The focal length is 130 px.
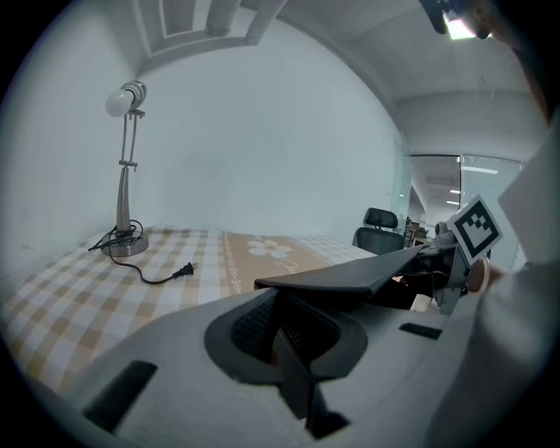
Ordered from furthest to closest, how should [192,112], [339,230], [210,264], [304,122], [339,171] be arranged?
[339,230] > [339,171] > [304,122] > [192,112] > [210,264]

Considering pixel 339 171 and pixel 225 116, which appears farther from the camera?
pixel 339 171

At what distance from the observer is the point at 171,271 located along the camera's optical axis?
241 mm

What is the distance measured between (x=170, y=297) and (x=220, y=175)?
0.49 m

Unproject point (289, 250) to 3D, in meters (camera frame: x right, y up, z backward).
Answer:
(0.038, -0.110, -0.508)

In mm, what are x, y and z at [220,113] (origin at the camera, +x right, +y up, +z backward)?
(-262, 483, -451)

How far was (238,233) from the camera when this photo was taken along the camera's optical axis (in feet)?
2.00

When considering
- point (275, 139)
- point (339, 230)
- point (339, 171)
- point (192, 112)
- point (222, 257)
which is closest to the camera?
point (222, 257)

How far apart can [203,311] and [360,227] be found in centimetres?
130.5

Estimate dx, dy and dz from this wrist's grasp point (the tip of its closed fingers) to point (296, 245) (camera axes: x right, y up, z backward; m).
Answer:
(0.066, -0.048, -0.471)

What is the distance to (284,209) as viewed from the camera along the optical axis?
69.9 centimetres

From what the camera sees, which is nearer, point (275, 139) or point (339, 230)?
point (275, 139)

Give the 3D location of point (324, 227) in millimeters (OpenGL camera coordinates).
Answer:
(305, -35, -871)

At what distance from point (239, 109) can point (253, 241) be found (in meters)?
0.61

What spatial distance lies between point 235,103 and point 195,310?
74.2 centimetres

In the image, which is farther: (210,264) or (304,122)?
(304,122)

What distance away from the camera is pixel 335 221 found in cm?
91.5

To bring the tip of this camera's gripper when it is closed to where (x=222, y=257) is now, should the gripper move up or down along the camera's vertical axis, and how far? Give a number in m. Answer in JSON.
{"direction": "down", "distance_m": 0.050}

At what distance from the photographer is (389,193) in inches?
53.01

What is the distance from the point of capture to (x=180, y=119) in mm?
384

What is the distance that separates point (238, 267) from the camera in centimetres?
32.8

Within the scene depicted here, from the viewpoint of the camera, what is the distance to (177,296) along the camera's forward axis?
18.2cm

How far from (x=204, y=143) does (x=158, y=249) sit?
0.44 m

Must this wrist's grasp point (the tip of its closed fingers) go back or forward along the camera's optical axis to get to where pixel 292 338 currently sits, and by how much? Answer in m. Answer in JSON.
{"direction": "back", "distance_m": 0.027}

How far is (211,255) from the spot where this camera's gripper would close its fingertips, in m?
0.33

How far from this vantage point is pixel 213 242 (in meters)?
0.46

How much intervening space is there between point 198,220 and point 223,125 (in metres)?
0.43
